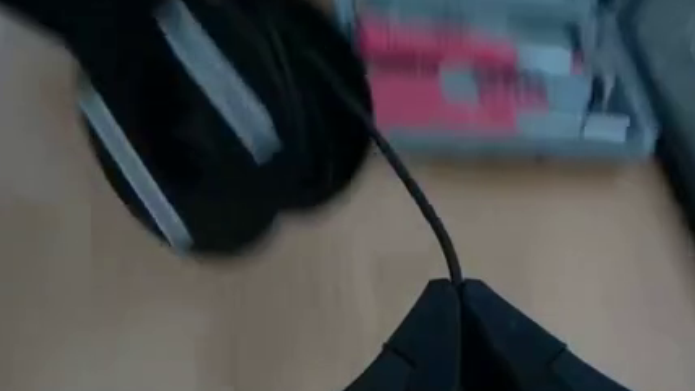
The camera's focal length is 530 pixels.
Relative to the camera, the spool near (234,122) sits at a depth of six inches.
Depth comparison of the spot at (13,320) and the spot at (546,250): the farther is the spot at (546,250).
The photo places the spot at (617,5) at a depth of fifteen inches.
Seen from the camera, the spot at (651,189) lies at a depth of thirteen inches.
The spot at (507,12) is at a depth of fourteen inches.
